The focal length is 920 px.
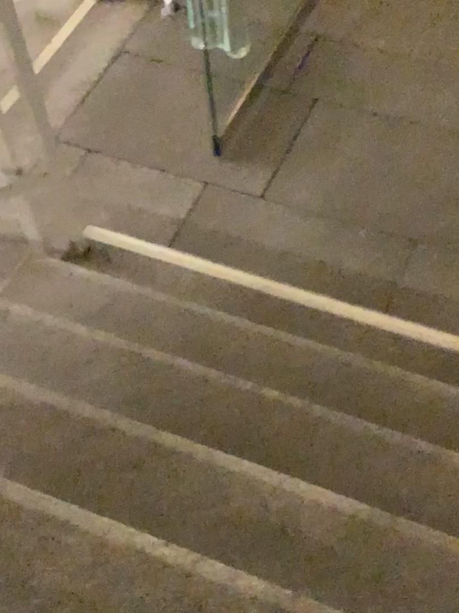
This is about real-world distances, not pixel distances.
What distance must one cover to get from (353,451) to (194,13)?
208 centimetres

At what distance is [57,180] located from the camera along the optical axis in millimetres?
3388

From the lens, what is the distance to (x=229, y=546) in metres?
1.87

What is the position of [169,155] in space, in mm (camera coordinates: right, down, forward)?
(-230, -576, 3529)

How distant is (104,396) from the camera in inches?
89.3

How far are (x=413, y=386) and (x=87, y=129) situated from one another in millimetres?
1798

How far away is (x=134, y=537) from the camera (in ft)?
5.67

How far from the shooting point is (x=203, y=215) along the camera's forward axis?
3311 millimetres

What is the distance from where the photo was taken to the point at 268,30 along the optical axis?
396 cm

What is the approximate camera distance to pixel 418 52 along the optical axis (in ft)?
12.6

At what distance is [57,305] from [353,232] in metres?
1.12

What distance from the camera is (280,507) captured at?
195 cm

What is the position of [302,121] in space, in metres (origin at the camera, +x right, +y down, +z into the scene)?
(0.29, -0.73, 3.61)

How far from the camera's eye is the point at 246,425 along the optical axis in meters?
2.23

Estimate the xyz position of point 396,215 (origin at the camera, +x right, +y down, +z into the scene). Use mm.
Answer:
(599, -326, 3277)
